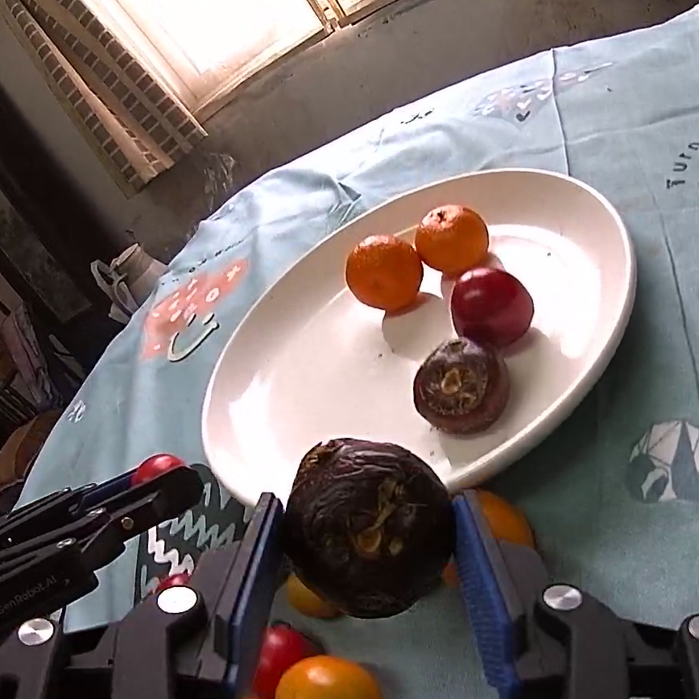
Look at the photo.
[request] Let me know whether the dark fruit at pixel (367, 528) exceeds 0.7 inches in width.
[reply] Yep.
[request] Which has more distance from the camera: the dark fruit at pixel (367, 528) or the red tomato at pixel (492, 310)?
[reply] red tomato
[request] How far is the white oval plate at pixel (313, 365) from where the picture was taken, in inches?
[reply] 12.3
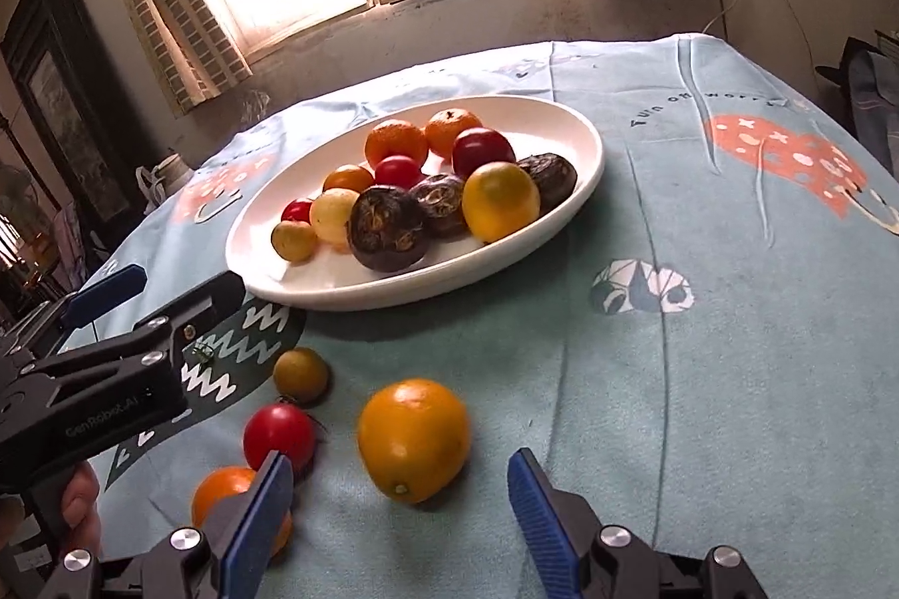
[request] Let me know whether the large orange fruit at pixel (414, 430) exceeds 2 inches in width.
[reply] Nope.
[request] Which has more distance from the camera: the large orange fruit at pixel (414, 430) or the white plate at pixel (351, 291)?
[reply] white plate
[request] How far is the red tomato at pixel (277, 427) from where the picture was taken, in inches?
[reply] 6.2
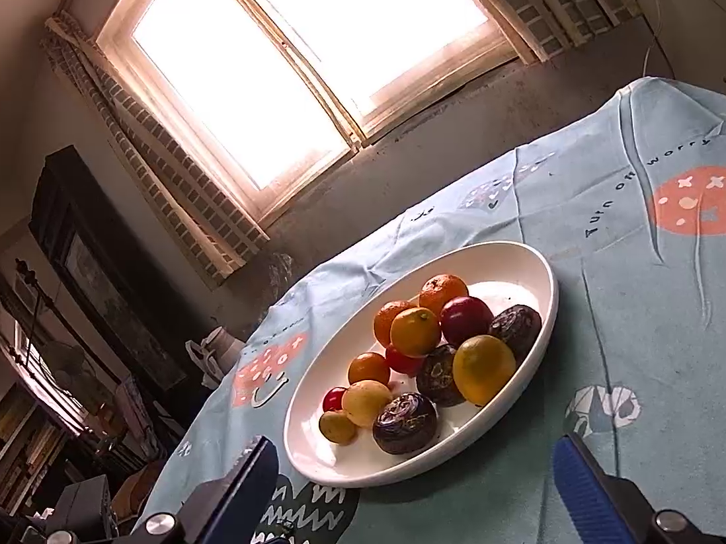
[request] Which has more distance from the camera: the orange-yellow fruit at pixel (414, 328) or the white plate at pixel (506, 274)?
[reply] white plate
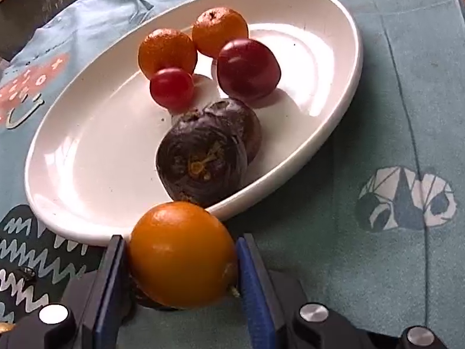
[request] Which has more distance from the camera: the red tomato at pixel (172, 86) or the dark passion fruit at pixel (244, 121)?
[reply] red tomato
